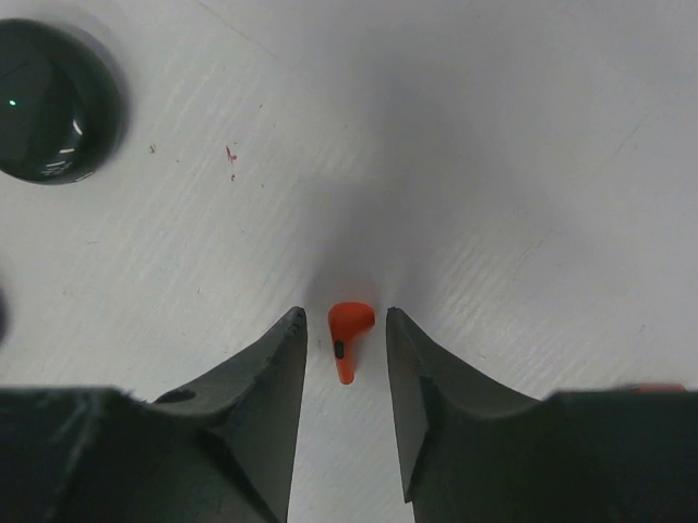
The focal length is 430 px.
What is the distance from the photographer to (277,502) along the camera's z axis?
0.281ft

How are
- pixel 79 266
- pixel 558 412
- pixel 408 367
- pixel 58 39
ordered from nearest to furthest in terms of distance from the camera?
pixel 558 412 < pixel 408 367 < pixel 58 39 < pixel 79 266

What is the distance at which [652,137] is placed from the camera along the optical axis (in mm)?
133

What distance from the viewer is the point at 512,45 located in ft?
0.424

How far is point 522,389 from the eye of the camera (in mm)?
157

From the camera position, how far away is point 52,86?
4.93 inches

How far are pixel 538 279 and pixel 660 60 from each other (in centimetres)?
7.5

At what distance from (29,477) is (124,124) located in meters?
0.142

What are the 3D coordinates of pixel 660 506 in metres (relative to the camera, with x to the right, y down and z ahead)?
(0.022, 0.017, 0.029)

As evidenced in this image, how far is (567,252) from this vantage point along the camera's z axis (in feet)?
0.470

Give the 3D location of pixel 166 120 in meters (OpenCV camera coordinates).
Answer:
(-0.063, -0.049, 0.143)

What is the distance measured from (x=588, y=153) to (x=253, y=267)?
11.9 centimetres

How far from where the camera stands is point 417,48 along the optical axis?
0.132 meters

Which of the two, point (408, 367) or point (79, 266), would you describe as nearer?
point (408, 367)

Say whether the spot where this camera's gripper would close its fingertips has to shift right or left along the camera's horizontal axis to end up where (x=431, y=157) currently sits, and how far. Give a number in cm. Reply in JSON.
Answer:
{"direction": "right", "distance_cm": 2.8}

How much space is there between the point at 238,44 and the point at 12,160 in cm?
8.1

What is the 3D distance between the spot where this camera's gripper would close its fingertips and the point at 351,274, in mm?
14

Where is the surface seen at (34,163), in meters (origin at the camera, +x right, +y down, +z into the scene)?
(-0.101, -0.032, 0.133)

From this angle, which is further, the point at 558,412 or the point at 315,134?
the point at 315,134

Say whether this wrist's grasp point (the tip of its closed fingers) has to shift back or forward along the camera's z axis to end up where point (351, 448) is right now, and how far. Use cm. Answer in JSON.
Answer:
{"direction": "forward", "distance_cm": 1.9}

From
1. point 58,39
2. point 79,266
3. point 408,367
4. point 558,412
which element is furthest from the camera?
point 79,266

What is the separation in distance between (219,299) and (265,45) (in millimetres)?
89

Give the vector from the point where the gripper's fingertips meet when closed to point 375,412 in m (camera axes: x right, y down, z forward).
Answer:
(0.011, 0.040, 0.015)

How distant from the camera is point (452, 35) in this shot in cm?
13.0

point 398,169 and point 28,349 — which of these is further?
point 28,349

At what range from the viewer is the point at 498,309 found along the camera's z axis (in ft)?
0.493

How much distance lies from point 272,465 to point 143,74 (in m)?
0.129
